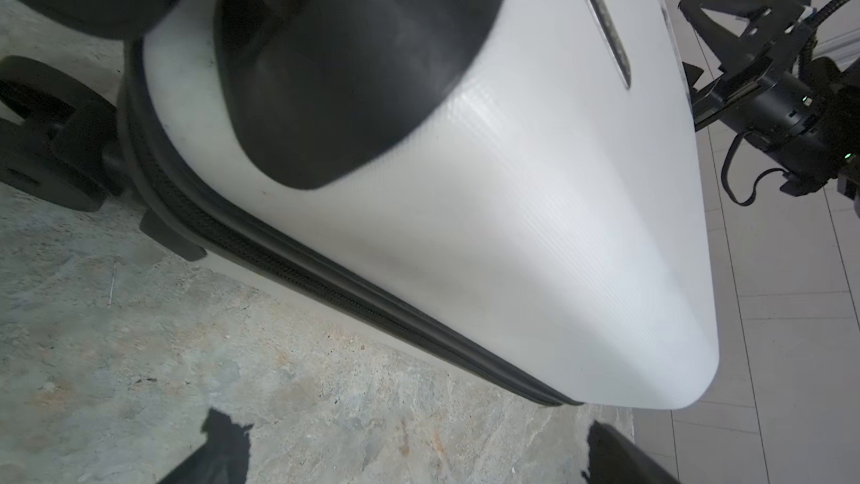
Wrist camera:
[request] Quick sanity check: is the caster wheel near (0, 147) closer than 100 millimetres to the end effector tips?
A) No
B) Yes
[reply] A)
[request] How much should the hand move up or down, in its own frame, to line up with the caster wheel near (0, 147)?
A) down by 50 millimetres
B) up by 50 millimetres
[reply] B)
